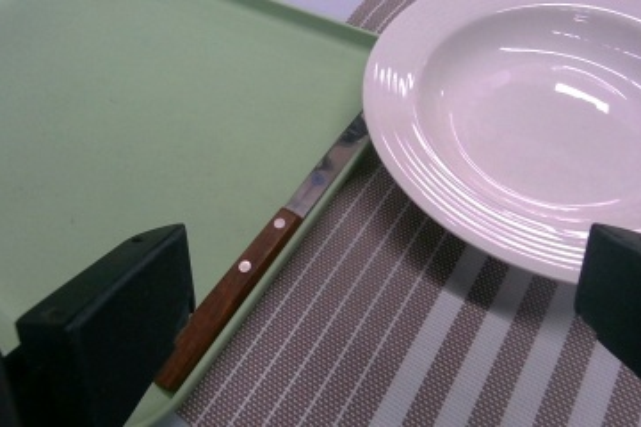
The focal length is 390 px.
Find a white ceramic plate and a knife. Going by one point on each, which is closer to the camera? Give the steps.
White ceramic plate: at (545, 104), depth ≈ 22.8 cm
Knife: at (218, 308), depth ≈ 18.1 cm
Depths: 18.1 < 22.8
Closer to the camera: knife
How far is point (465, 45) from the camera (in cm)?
23.9
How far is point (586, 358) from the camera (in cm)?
16.9
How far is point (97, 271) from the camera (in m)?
0.069
